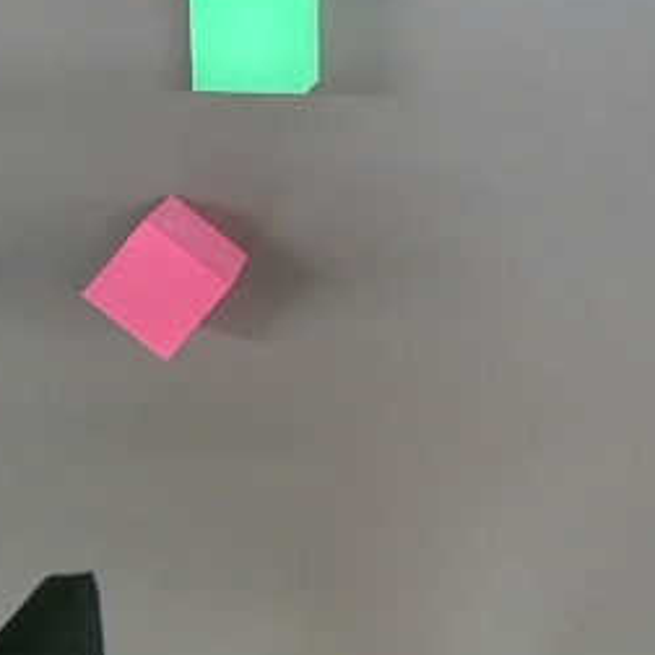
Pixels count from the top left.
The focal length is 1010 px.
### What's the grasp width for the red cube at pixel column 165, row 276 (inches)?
3.2 inches

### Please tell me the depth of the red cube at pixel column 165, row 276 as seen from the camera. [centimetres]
55.9 centimetres

